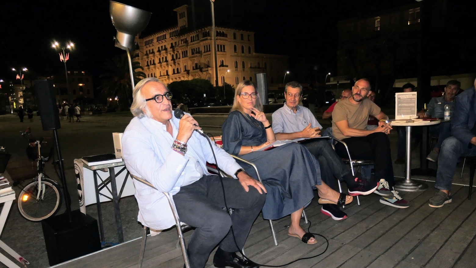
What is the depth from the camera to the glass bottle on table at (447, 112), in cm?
494.5
